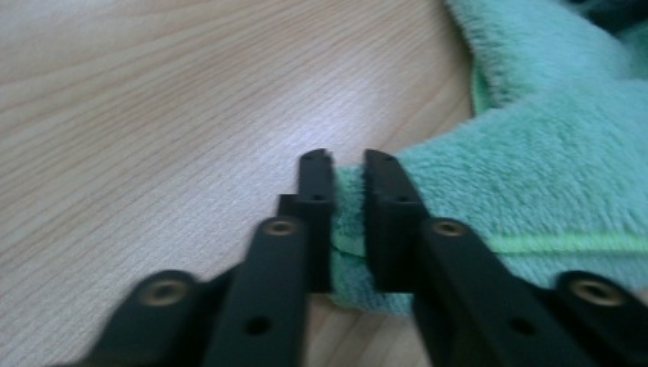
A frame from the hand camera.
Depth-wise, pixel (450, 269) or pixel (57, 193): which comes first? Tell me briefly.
That would be pixel (450, 269).

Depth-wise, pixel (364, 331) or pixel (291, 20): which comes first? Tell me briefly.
That would be pixel (364, 331).

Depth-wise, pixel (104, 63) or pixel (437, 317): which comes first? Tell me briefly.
That would be pixel (437, 317).

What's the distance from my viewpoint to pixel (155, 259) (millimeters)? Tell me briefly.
About 97mm from the camera.

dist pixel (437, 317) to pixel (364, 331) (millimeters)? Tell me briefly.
Close to 41mm.

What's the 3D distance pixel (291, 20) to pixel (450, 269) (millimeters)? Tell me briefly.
Close to 120mm.

